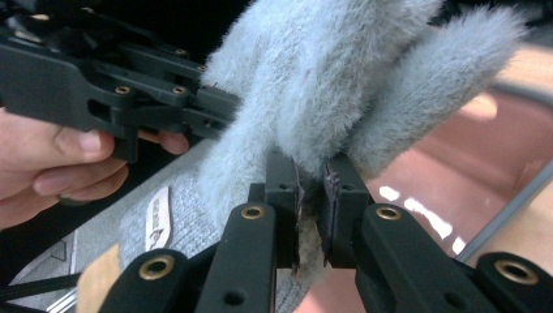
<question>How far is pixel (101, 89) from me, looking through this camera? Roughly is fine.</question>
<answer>11 cm</answer>
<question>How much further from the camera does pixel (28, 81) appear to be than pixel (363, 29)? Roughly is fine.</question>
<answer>4 cm</answer>
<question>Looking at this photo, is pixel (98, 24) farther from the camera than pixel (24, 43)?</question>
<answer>yes</answer>
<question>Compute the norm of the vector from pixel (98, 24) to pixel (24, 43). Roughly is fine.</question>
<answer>5 cm</answer>
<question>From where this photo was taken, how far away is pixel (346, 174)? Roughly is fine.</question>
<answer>9 cm</answer>
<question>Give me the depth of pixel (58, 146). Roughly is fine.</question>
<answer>14 cm</answer>
